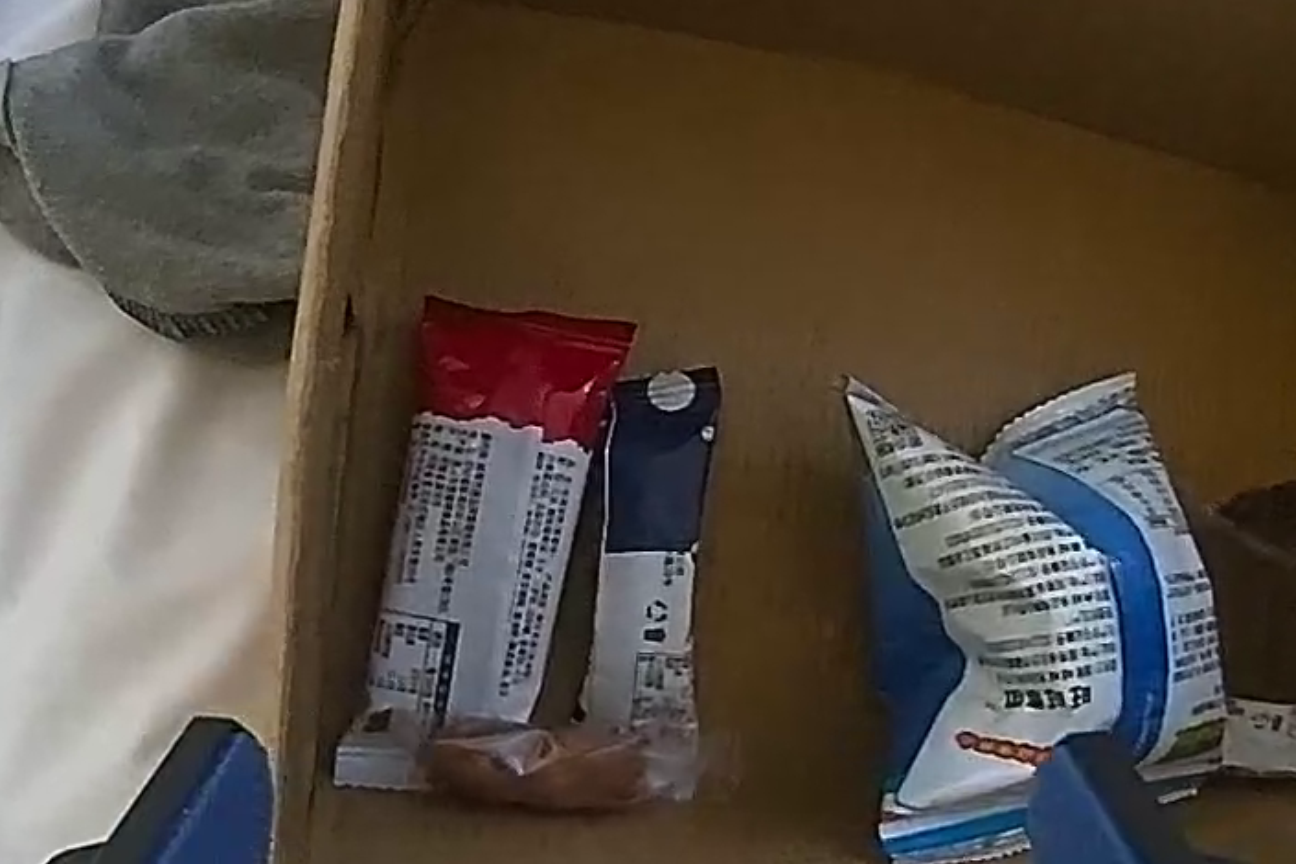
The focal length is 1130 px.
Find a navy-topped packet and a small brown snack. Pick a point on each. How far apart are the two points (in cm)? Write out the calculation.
Navy-topped packet: pixel (651, 550), depth ~ 23.1 cm
Small brown snack: pixel (541, 771), depth ~ 21.8 cm
Difference in the image plane ~ 4.9 cm
Depth difference = 23.1 - 21.8 = 1.3 cm
Distance = sqrt(difference in the image plane**2 + depth difference**2) = sqrt(4.9**2 + 1.3**2) = 5.1 cm
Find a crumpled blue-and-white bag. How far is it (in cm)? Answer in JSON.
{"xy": [1028, 605], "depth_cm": 20.3}
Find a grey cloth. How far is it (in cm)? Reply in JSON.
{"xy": [182, 90], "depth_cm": 25.3}
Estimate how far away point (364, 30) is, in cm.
14.2
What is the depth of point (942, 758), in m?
0.203
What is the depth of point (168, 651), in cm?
22.3
